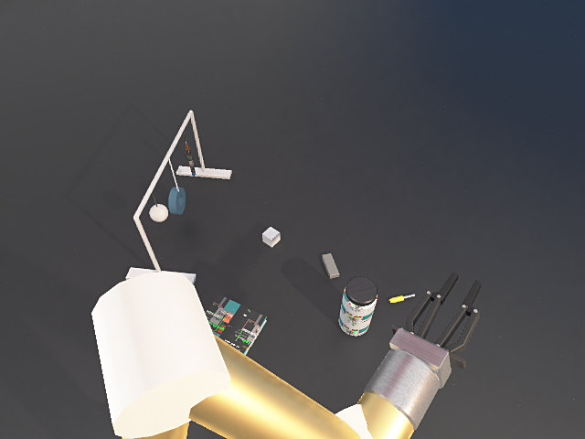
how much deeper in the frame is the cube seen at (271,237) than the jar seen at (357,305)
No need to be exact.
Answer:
Roughly 9 inches.
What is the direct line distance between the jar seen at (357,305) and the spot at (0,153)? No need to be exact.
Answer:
Roughly 48 inches.
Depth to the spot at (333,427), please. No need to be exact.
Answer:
Roughly 15 inches.
